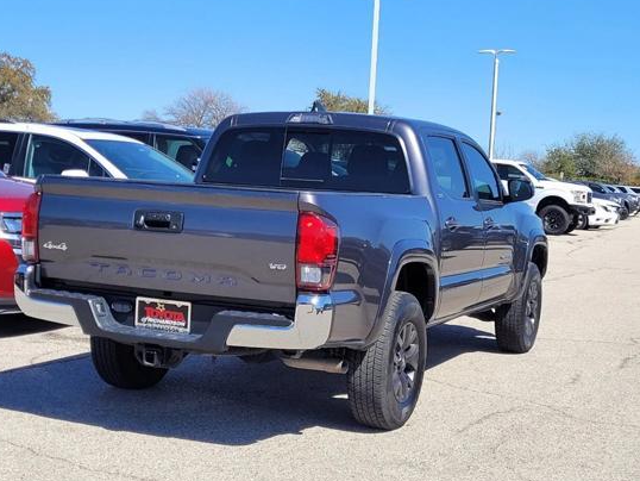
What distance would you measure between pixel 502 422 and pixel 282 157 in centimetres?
239

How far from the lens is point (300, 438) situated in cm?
545

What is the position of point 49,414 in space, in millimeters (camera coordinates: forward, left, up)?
(5665, 1669, -1075)

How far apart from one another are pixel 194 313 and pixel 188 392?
1.57 meters

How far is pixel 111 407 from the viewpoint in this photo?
591 cm

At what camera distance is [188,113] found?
58191 mm

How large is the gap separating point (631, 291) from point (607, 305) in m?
2.15

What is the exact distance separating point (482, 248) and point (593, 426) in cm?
168

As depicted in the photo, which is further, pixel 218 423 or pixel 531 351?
pixel 531 351

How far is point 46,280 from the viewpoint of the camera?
5.40 metres

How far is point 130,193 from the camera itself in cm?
507

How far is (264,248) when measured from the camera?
4766 mm

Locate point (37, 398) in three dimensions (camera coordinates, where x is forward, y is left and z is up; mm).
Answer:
(6018, 1851, -1033)

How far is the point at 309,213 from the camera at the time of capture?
4724 mm

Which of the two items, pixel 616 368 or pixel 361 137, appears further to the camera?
pixel 616 368

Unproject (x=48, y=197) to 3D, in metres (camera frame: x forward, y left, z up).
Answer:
(5.32, 1.57, 0.25)

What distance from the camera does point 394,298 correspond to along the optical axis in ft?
18.2

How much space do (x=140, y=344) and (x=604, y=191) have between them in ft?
151

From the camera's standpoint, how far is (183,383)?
21.8ft

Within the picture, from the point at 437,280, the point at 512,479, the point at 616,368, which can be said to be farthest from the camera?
the point at 616,368

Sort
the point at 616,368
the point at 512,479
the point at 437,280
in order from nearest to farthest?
the point at 512,479 < the point at 437,280 < the point at 616,368

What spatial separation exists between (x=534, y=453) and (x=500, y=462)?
1.04 ft

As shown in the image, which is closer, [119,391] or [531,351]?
[119,391]
